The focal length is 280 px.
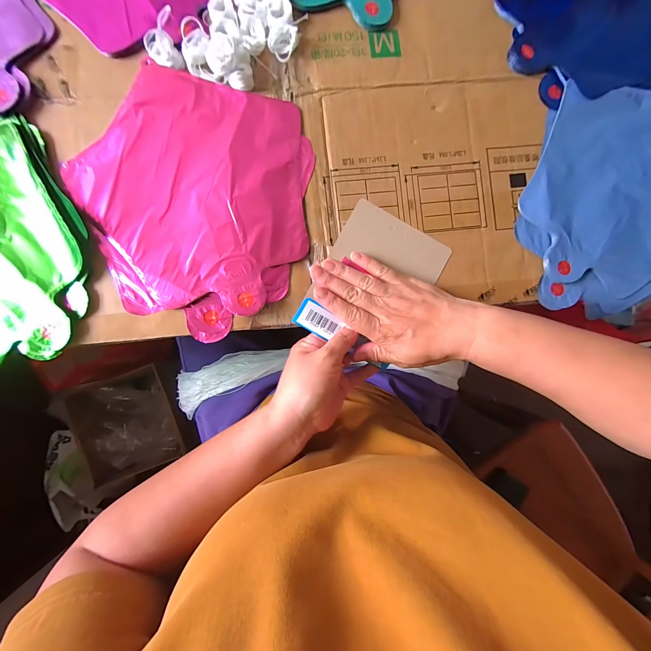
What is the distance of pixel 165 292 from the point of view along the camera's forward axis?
0.916 ft

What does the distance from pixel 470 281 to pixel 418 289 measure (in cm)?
7.4

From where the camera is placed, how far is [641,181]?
1.032 feet

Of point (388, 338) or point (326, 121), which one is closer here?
point (388, 338)

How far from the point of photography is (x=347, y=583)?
15.1cm

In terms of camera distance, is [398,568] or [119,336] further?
[119,336]

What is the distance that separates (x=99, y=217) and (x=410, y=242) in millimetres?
320

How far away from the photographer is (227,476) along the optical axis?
23.1cm

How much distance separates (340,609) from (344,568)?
1.7cm

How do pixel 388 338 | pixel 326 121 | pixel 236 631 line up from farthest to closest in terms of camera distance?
pixel 326 121, pixel 388 338, pixel 236 631

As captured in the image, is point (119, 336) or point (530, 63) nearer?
point (119, 336)

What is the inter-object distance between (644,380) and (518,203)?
0.205 metres

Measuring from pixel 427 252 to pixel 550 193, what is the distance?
0.485ft

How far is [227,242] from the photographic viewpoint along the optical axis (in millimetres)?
282

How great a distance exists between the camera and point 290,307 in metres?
0.295

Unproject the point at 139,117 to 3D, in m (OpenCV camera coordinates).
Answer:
(-0.192, -0.215, 0.290)

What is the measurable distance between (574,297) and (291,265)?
0.310 meters

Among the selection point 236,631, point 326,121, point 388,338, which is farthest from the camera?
point 326,121

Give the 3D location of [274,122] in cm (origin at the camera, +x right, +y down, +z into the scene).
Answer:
(-5.3, -21.4, 29.5)

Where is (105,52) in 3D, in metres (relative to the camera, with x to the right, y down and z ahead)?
(-0.231, -0.286, 0.294)

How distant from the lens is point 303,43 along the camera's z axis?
1.000 feet

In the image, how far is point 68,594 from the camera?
0.598 ft

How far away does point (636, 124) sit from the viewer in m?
0.316
